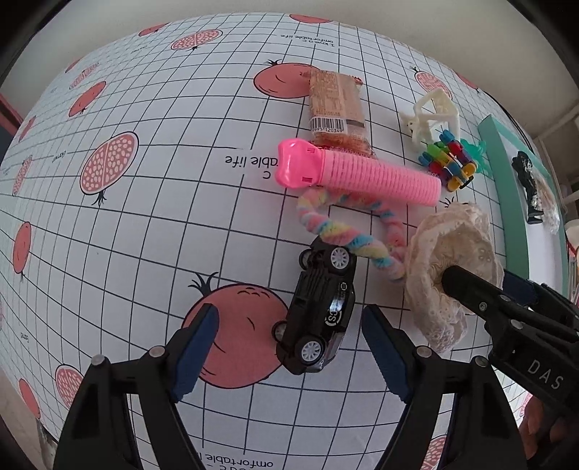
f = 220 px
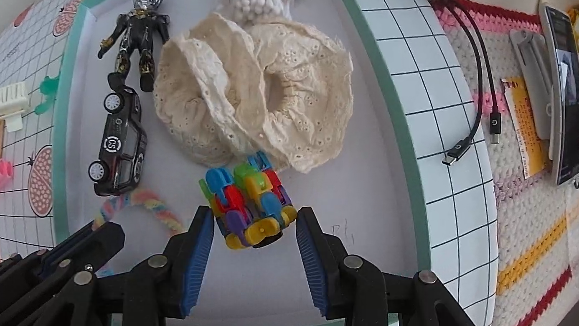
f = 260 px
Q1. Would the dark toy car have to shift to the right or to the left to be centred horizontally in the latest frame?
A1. Right

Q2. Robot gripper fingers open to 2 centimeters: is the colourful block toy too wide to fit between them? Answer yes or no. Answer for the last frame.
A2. Yes

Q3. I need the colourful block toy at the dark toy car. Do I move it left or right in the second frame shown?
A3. Left

